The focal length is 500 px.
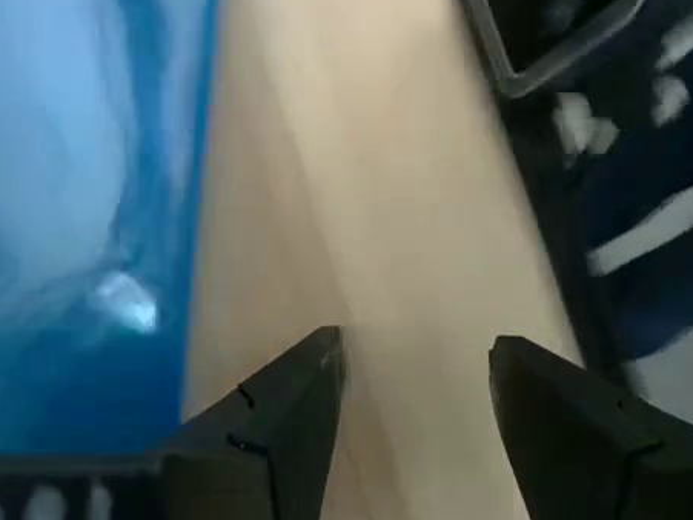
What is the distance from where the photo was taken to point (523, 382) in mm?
85

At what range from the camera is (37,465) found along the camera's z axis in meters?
0.036

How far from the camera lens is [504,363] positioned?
0.305 feet

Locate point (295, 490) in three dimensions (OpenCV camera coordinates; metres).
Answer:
(-0.007, 0.032, 0.069)

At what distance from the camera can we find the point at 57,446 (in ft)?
0.353

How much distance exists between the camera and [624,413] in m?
0.066

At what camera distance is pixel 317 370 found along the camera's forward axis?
0.083m

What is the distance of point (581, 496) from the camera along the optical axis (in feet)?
0.220

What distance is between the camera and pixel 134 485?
0.115ft

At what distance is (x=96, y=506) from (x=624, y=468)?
0.056 meters

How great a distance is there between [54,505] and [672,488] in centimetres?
5.7

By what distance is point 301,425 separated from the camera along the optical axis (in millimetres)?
71

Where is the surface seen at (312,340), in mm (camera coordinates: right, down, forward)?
(-6, 16, 97)

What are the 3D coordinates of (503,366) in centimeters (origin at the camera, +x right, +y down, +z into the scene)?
(3.0, 2.0, 9.4)

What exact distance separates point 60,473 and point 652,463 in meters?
0.059
